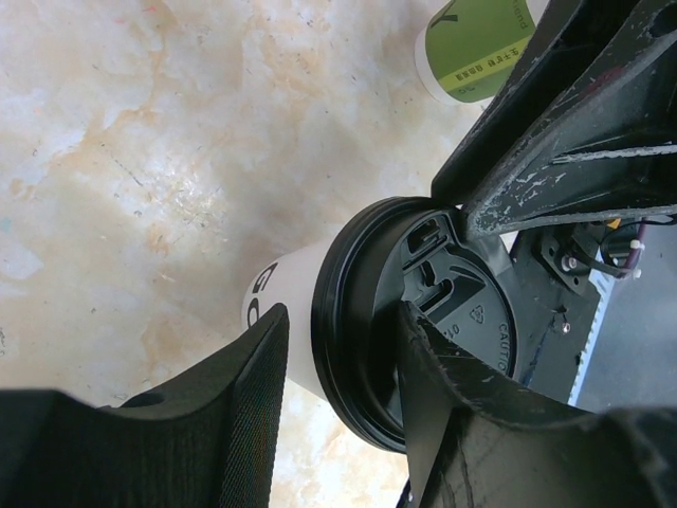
Query: I'm checking: the spot at <93, 52> further than 39 cm from the camera? True or false?
Result: false
Query: If I'm looking through this camera, how far away is the spot at <12, 375>? I need it in centimetres. Roughly is fine.
Result: 18 cm
Query: For the log: distance between the spot at <93, 52> and the spot at <496, 188>? I need it in centimetres. Roughly is fine.
Result: 19 cm
Query: Let me check the distance from the spot at <547, 214> to the spot at <552, 97>. I need it in centimetres. Roughly is fine.
Result: 4 cm
Query: Can you measure the spot at <12, 375> to the spot at <490, 87>? I need it in centimetres. Roughly is fine.
Result: 30 cm
Query: Is it the case that the spot at <490, 87> lies farther from the camera than the spot at <415, 228>? True or false?
Result: true
Query: How far does the camera sit from the spot at <547, 214>? I need it in centimetres. Roughly is fine.
Result: 16 cm
Query: The spot at <552, 97> — depth? I need it in centimetres. Roughly is fine.
Result: 16 cm
